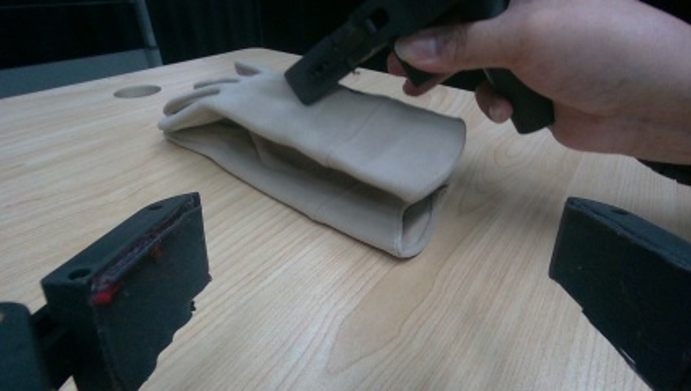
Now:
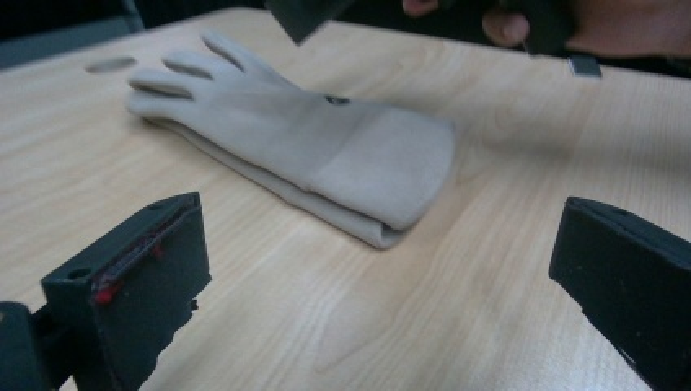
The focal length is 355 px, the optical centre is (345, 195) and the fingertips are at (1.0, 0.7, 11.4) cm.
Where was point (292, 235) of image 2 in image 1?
[309, 248]
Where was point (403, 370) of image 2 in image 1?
[408, 376]
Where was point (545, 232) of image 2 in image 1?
[539, 260]
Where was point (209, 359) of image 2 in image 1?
[222, 362]
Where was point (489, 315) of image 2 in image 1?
[488, 330]
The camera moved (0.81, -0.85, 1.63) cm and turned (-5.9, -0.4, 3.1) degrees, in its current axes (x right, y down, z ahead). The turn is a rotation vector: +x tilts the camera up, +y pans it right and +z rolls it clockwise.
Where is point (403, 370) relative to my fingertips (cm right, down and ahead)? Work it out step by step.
Same point in image 1: (408, 376)
Lens distortion: small
Without the rotation = (408, 376) rotated by (5.9, 0.4, -3.1) degrees = (416, 329)
Parallax in y = 329 − 370 = -41 px
Pixels from centre = 329 − 195 = 134 px
Depth = (focal length × move down − pixels from centre × move ahead) ÷ parallax = (355 × (-0.85) − 134 × 1.63) ÷ (-41) = (-301.75 − 218.42) ÷ (-41) = -520.17 ÷ (-41) = 12.7 cm
Right of the camera = (x − centre x) × depth ÷ focal length = (403 − 345) × 12.7 ÷ 355 = 2.1 cm
Down from the camera = (y − centre y) × depth ÷ focal length = (370 − 195) × 12.7 ÷ 355 = 6.3 cm
From the fingertips = (right, down, depth) − fingertips = (2.1, 6.3, 12.7) − (1.0, 0.7, 11.4) = (1.1, 5.6, 1.3) cm
Between the fingers? no
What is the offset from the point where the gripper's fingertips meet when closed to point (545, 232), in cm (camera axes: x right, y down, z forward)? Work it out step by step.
Same point in image 1: (539, 260)
Lens distortion: small
Without the rotation = (539, 260) rotated by (5.9, 0.4, -3.1) degrees = (542, 212)
Parallax in y = 212 − 232 = -20 px
Pixels from centre = 212 − 195 = 17 px
Depth = (focal length × move down − pixels from centre × move ahead) ÷ parallax = (355 × (-0.85) − 17 × 1.63) ÷ (-20) = (-301.75 − 27.71) ÷ (-20) = -329.46 ÷ (-20) = 16.5 cm
Right of the camera = (x − centre x) × depth ÷ focal length = (545 − 345) × 16.5 ÷ 355 = 9.3 cm
Down from the camera = (y − centre y) × depth ÷ focal length = (232 − 195) × 16.5 ÷ 355 = 1.7 cm
From the fingertips = (right, down, depth) − fingertips = (9.3, 1.7, 16.5) − (1.0, 0.7, 11.4) = (8.3, 1.0, 5.1) cm
Between the fingers? no
